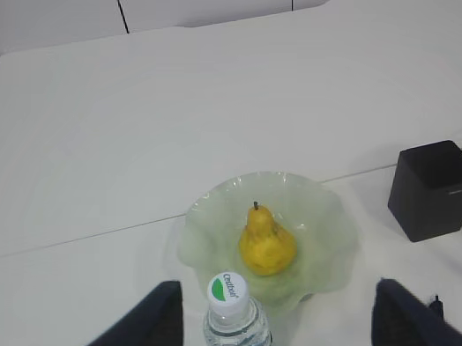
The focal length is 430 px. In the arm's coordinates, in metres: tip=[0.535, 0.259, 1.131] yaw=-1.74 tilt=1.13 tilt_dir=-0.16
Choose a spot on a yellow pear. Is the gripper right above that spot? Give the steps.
Yellow pear: pixel (266, 244)
Spot straight below the gripper: below the picture
Offset right in the picture ~ -0.011 m
Offset up in the picture ~ 0.255 m
Picture right, in the arm's axes = (cos(yaw), sin(yaw)) = (cos(-1.74), sin(-1.74)) = (-0.168, -0.986)
Picture up, in the arm's axes = (-sin(yaw), cos(yaw)) = (0.986, -0.168)
Move = offset right * picture right + offset up * picture up = -0.011 * (-0.168, -0.986) + 0.255 * (0.986, -0.168) = (0.253, -0.032) m
Goal = tip + move = (0.535, 0.259) + (0.253, -0.032) = (0.788, 0.227) m
Length of the move = sqrt(0.253**2 + (-0.032)**2) = 0.255 m
Lined up (within 0.02 m)? 0.255 >= 0.02, so no
